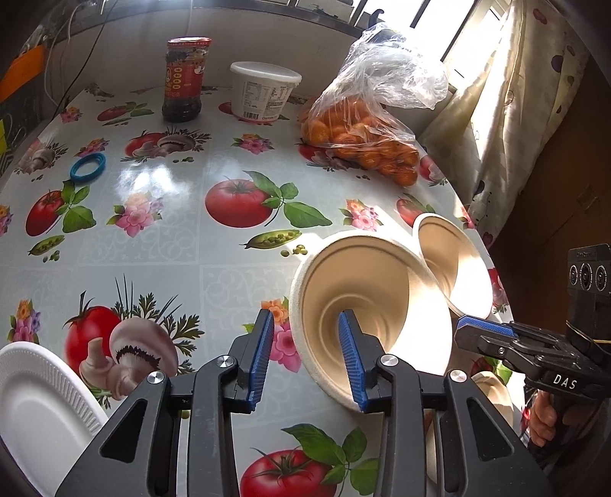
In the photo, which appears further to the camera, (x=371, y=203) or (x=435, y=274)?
(x=371, y=203)

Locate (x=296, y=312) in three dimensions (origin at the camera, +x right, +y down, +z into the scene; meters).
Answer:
(-0.004, 0.031, 0.127)

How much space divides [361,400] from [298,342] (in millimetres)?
58

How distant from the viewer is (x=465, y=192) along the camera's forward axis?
0.516 metres

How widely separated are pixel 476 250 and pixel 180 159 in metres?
0.379

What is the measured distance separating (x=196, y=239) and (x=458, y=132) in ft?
2.297

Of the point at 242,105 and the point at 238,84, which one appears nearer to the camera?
the point at 238,84

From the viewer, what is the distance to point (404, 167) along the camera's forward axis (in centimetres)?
33.5

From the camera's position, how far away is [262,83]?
0.270 m

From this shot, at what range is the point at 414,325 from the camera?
0.178 m

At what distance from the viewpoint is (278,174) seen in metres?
0.268

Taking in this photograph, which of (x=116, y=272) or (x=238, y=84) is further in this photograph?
(x=238, y=84)

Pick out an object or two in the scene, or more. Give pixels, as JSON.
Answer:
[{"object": "plates", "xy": [34, 413]}]

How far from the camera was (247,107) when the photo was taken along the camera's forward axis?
30.8 centimetres

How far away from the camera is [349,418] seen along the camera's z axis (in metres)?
0.144

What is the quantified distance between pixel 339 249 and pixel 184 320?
0.123 metres

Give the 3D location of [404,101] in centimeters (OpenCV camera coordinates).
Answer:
(13.9, -21.6, 25.2)

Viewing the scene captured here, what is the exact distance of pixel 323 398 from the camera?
14.9 centimetres
